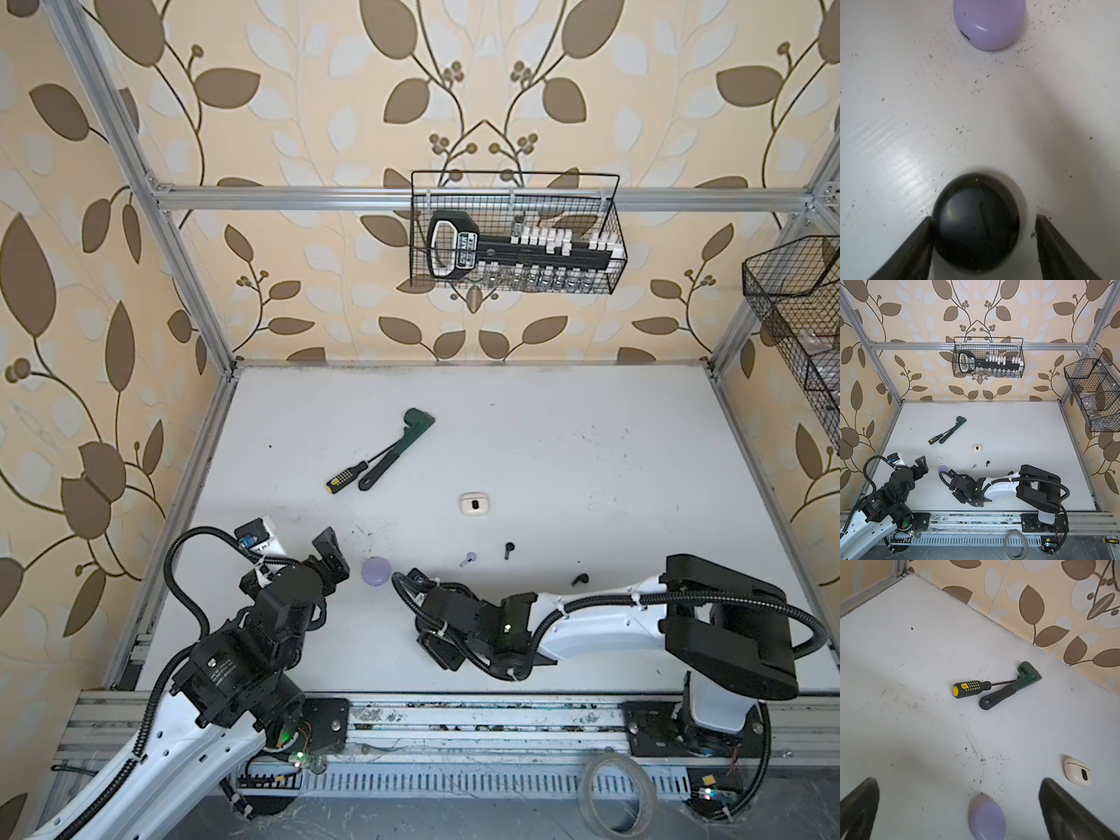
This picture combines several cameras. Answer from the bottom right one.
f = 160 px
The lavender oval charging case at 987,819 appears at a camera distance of 0.212 m.
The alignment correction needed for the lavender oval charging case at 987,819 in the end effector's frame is 0.037 m to the right and 0.141 m down.
